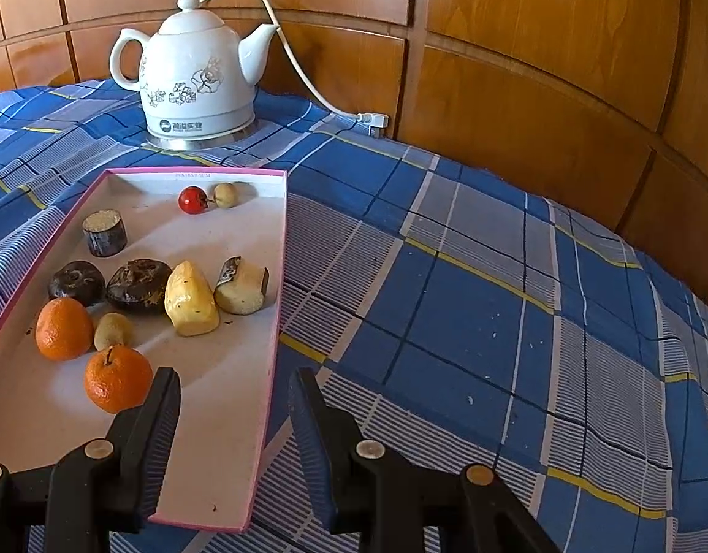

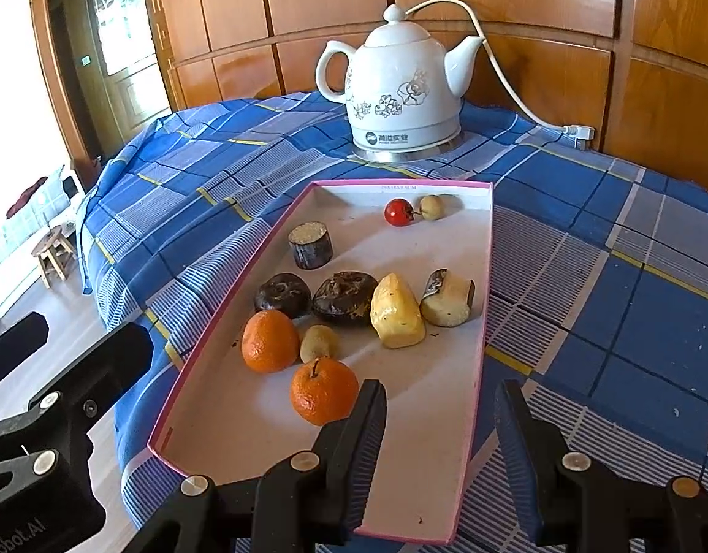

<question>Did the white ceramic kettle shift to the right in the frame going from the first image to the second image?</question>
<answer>Yes.</answer>
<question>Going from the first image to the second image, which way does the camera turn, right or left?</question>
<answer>Left.</answer>
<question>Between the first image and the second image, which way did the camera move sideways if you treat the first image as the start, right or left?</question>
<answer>Left.</answer>
